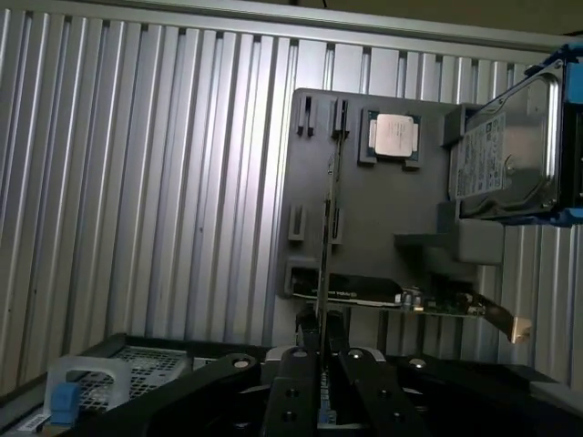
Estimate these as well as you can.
excess range of the tray at <382, 208> relative to the hard drive at <506, 155>: 3.8 inches
camera range to the processor at <393, 136>: 14.1 inches
nearer of the expansion card at <437, 302> and the point at <206, 167>: the expansion card at <437, 302>
